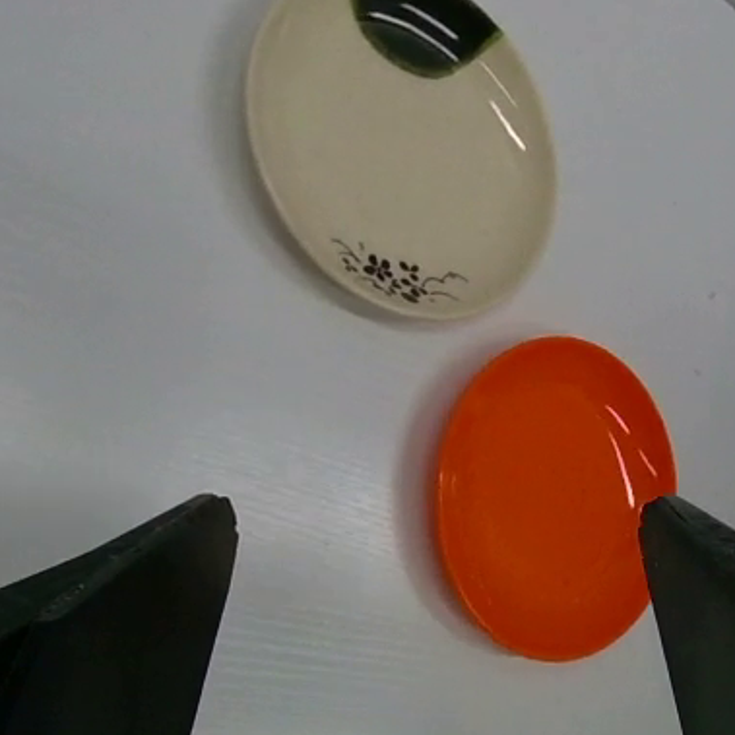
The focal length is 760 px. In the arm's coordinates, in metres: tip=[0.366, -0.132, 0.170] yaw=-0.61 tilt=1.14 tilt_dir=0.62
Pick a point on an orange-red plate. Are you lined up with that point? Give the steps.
Orange-red plate: pixel (549, 493)
Spot straight below the gripper: (204, 524)
Offset right in the picture ≈ 0.160 m
Offset up in the picture ≈ 0.015 m
Picture right, in the arm's axes = (cos(yaw), sin(yaw)) = (cos(-0.61), sin(-0.61)) = (0.820, -0.573)
Picture up, in the arm's axes = (-sin(yaw), cos(yaw)) = (0.573, 0.820)
Move = offset right × picture right + offset up × picture up = 0.160 × (0.820, -0.573) + 0.015 × (0.573, 0.820) = (0.140, -0.079) m
Target = tip + move = (0.366, -0.132) + (0.140, -0.079) = (0.506, -0.211) m
Distance to move = √(0.140² + (-0.079)²) = 0.161 m
Lined up (within 0.02 m)? 0.161 ≥ 0.02, so no
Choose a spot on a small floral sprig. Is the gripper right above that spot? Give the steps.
Small floral sprig: pixel (392, 274)
Spot straight below the gripper: (204, 524)
Offset right in the picture ≈ 0.072 m
Offset up in the picture ≈ 0.104 m
Picture right, in the arm's axes = (cos(yaw), sin(yaw)) = (cos(-0.61), sin(-0.61)) = (0.820, -0.573)
Picture up, in the arm's axes = (-sin(yaw), cos(yaw)) = (0.573, 0.820)
Move = offset right × picture right + offset up × picture up = 0.072 × (0.820, -0.573) + 0.104 × (0.573, 0.820) = (0.119, 0.044) m
Target = tip + move = (0.366, -0.132) + (0.119, 0.044) = (0.485, -0.088) m
Distance to move = √(0.119² + 0.044²) = 0.127 m
Lined up (within 0.02 m)? 0.127 ≥ 0.02, so no
